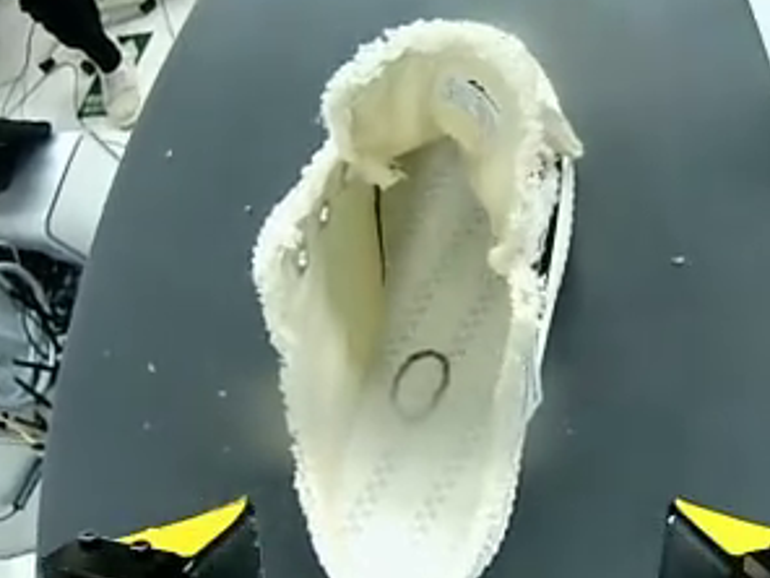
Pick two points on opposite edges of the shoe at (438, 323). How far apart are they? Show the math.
Real size ~ 8.1 cm
Opposite edges: (257, 288), (541, 343)
Apparent size = sqrt((541 - 257)**2 + (343 - 288)**2) = 289 px
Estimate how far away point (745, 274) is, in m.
0.26
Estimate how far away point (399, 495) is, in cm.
21.8
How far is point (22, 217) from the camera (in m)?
0.72
